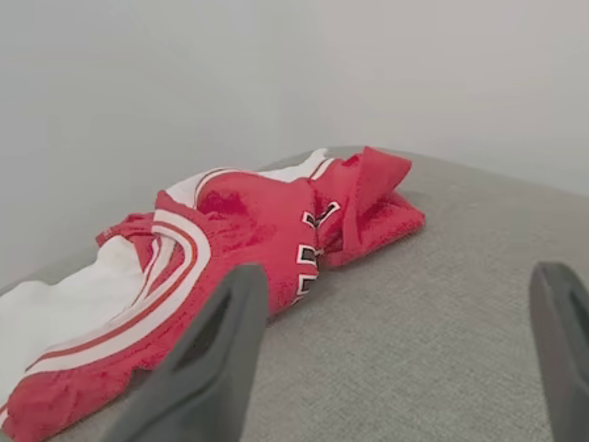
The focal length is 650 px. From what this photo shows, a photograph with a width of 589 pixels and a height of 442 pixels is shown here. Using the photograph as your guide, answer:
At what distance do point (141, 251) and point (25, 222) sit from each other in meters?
0.641

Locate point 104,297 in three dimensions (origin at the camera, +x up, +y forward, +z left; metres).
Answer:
(-0.047, 0.429, 0.117)

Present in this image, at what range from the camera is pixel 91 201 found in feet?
3.456

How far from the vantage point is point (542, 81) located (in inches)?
22.69

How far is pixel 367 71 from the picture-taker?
2.549 ft

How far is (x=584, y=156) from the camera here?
1.885 ft

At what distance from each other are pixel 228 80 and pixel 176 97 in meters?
0.089

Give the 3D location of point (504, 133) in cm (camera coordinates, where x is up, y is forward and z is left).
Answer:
(8.9, 64.3, -21.4)

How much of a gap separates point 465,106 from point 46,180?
0.644m

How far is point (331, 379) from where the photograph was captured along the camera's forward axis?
1.057 ft

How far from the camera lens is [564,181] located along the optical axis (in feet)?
1.980

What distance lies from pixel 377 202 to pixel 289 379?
0.473 ft

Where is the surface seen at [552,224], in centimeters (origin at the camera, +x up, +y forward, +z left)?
(-0.3, 41.1, -16.9)

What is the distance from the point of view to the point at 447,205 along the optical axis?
45.4 centimetres

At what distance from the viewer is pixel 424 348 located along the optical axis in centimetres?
32.9

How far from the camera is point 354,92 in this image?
81.6 cm

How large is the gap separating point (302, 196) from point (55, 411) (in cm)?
17.6

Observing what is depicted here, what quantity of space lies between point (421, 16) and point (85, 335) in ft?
1.541
